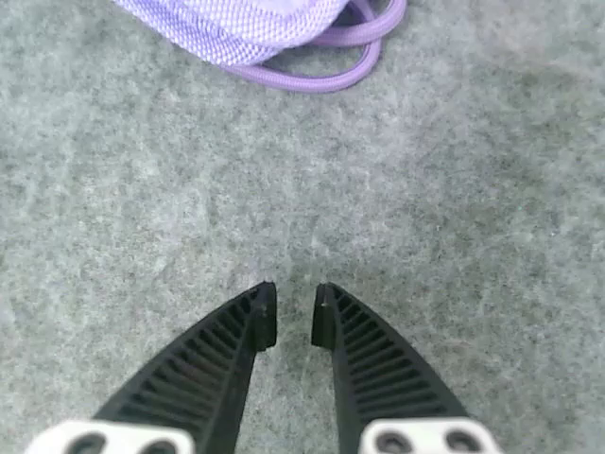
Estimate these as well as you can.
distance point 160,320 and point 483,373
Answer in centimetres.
10.4 centimetres.
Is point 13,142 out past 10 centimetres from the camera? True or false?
True.
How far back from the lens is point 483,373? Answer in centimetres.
13.5 centimetres.
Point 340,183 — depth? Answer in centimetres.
14.4 centimetres.
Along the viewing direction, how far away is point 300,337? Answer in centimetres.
13.6 centimetres.
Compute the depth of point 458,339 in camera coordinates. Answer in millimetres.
137 millimetres.
